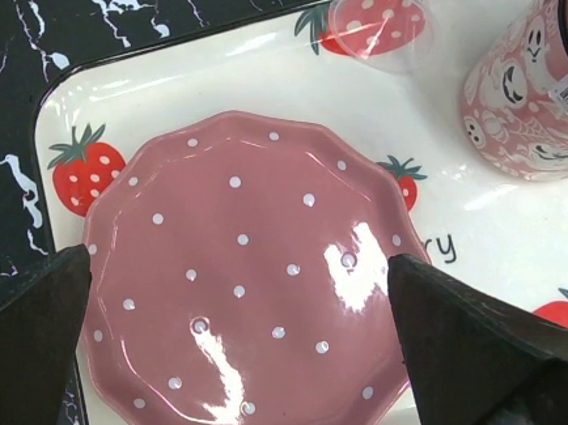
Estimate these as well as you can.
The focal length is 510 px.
Prompt: Is the separation between the pink cup and the tool tip below 10 centimetres? (yes/no)
Response: no

Prompt: Estimate depth: the pink plate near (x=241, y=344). (Unit: centimeters) Answer in a sentence.
Response: The range from the camera to the pink plate is 28 centimetres.

